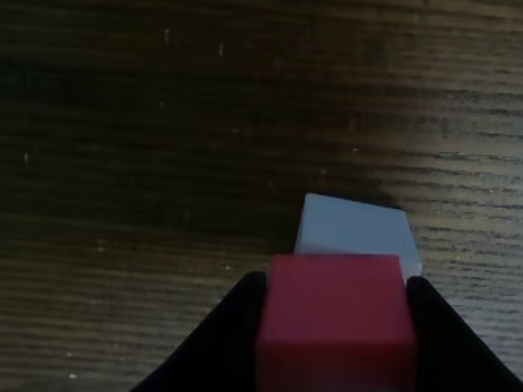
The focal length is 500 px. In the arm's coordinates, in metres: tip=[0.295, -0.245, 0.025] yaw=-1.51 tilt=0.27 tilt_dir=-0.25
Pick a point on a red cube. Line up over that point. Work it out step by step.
Red cube: pixel (328, 326)
Going straight down, the gripper lands at: (330, 308)
Gap right in the picture: about -0.001 m
Gap up in the picture: about 0.008 m (measured parallel to the ground, though from here the point appears below the landing spot)
Picture right, in the arm's axes = (cos(yaw), sin(yaw)) = (cos(-1.51), sin(-1.51)) = (0.061, -0.998)
Picture up, in the arm's axes = (-sin(yaw), cos(yaw)) = (0.998, 0.061)
Move = gap right * picture right + gap up * picture up = -0.001 * (0.061, -0.998) + 0.008 * (0.998, 0.061) = (0.008, 0.001) m
Target = tip + move = (0.295, -0.245) + (0.008, 0.001) = (0.303, -0.244) m
Distance to move = sqrt(0.008^2 + 0.001^2) = 0.008 m
Lined up to begin with (within 0.02 m)? 0.008 < 0.02, so yes
